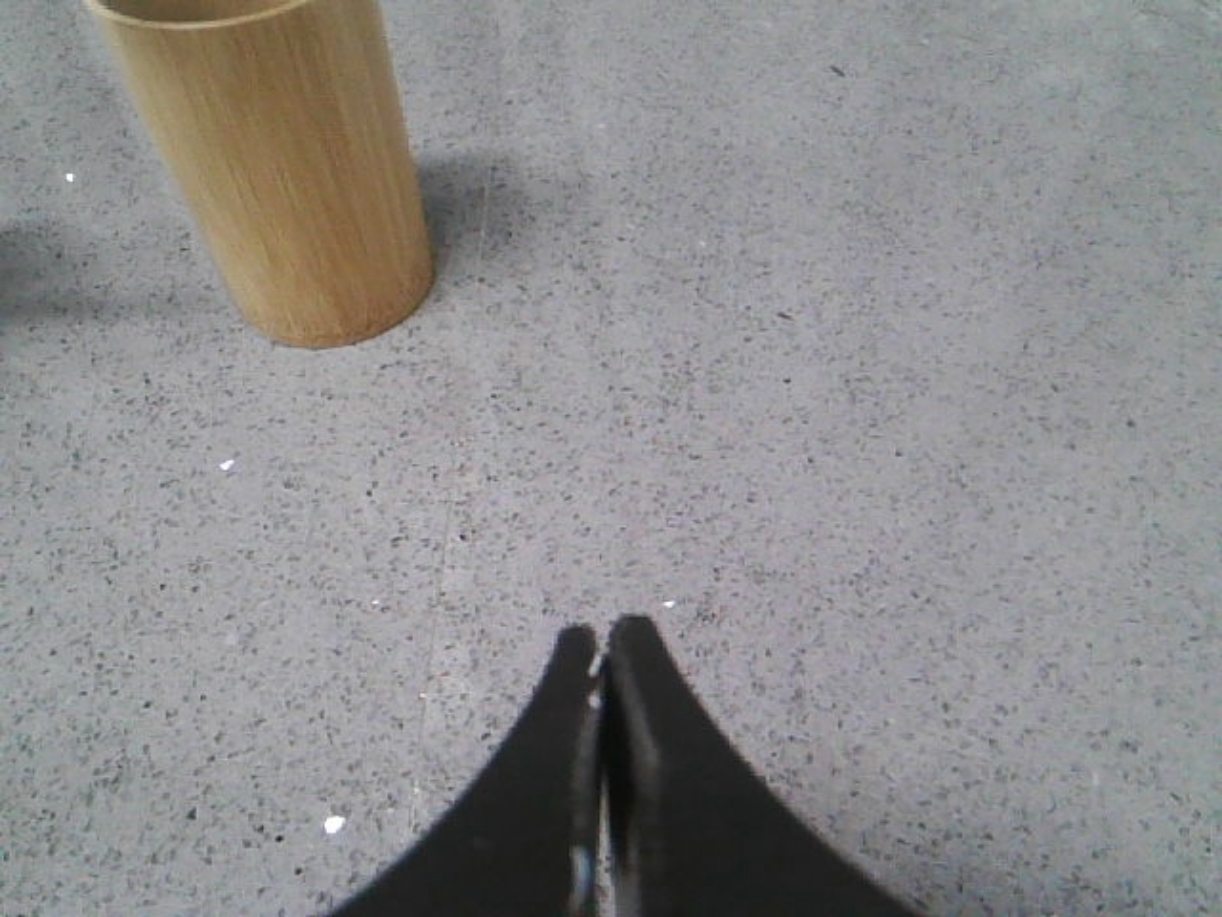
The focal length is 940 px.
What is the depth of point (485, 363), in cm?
35.4
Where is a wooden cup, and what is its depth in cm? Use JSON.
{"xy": [264, 96], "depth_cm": 27.5}
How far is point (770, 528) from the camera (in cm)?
30.7
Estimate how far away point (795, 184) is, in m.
0.417
